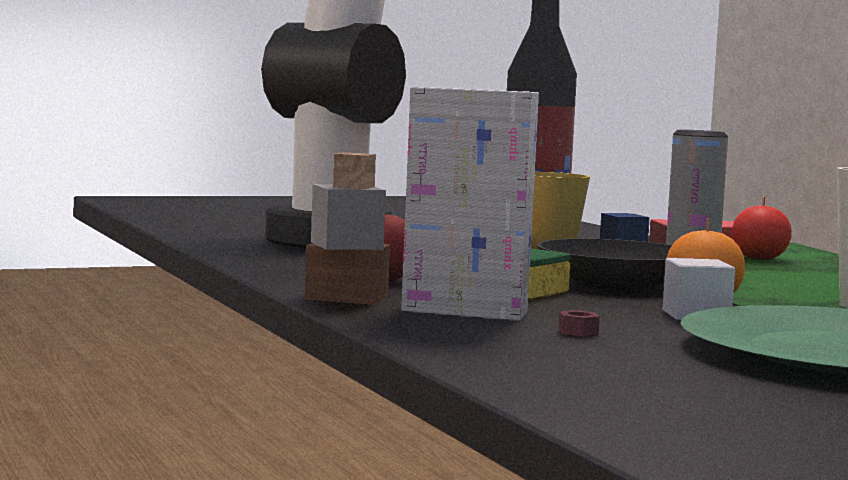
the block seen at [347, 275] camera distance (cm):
101
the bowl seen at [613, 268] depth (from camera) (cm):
111
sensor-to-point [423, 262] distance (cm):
97
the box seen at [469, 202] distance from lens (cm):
96
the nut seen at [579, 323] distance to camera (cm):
91
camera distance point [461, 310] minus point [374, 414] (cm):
-228
